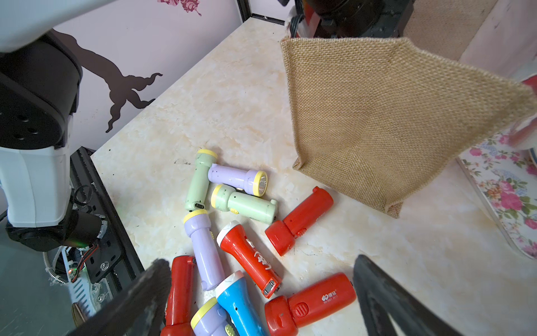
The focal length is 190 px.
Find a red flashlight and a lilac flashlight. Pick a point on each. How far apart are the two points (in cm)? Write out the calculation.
Red flashlight: pixel (286, 230), depth ≈ 29.6 cm
Lilac flashlight: pixel (250, 181), depth ≈ 34.5 cm
Gap in the image plane ≈ 8.9 cm
Depth gap = 34.5 − 29.6 = 4.9 cm
Distance = √(gap in the image plane² + depth gap²) = √(8.9² + 4.9²) = 10.2 cm
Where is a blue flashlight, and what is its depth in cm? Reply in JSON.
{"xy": [232, 292], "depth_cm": 27.0}
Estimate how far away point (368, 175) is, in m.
0.295
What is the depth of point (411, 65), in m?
0.149
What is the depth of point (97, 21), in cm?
48.3
